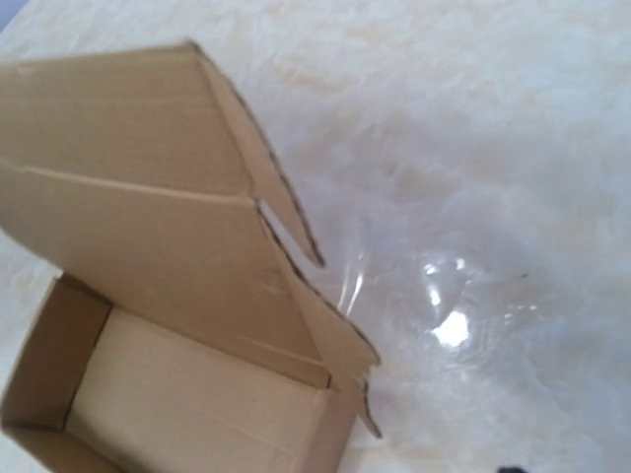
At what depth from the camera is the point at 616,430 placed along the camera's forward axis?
191 millimetres

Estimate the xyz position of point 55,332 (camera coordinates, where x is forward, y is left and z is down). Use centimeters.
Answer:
(27.8, 15.2, 5.7)

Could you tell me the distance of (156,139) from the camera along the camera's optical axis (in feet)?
0.413

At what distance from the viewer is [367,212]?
279 millimetres

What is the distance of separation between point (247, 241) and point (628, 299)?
181mm

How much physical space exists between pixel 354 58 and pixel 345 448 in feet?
0.806

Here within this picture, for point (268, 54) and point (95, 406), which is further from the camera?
point (268, 54)

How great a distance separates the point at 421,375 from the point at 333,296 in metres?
0.063

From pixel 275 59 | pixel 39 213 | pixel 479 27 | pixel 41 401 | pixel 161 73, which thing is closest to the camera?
pixel 161 73

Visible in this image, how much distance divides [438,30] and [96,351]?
309 mm

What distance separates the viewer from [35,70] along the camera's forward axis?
12.6 cm

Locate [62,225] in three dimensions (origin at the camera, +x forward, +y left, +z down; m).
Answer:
(0.212, 0.111, -0.005)

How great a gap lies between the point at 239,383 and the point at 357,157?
5.77 inches

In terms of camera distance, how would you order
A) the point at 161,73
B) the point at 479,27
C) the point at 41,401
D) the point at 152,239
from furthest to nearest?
1. the point at 479,27
2. the point at 41,401
3. the point at 152,239
4. the point at 161,73

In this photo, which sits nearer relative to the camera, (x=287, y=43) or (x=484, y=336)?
(x=484, y=336)

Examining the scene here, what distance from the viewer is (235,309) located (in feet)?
0.647

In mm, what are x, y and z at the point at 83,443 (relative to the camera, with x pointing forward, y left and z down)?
(278, 139, 126)

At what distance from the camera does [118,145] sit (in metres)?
0.135

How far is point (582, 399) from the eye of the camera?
201mm

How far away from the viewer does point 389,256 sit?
0.263m

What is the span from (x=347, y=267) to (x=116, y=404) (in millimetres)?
161

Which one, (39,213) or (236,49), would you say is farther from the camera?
(236,49)

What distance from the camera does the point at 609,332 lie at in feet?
0.683
